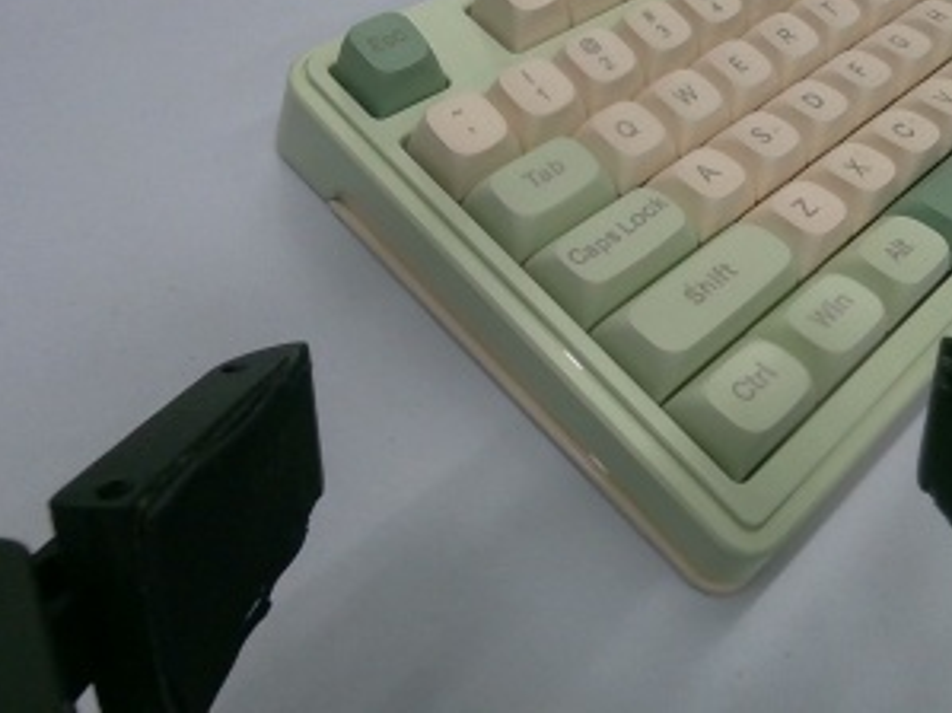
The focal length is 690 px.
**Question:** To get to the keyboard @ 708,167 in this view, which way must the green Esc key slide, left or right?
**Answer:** right

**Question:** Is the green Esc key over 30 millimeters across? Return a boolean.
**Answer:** False

